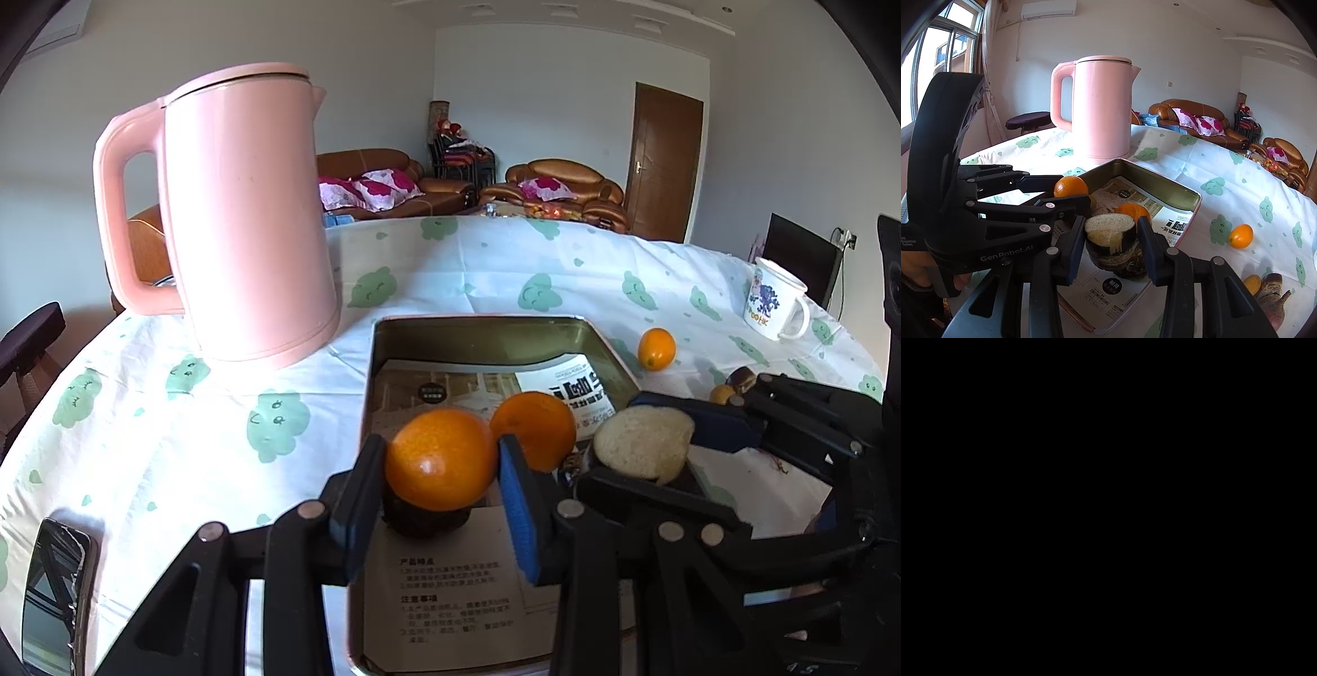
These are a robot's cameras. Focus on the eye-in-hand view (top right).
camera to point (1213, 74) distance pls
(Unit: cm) Close to 239.4 centimeters.
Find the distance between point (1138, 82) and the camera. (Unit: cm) I'd say 223.9 centimeters.
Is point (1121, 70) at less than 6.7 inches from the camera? nope
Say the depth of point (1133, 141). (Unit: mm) 418 millimeters from the camera.
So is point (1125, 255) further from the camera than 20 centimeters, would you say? nope
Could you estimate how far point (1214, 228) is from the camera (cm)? Maybe 19.3 centimeters.
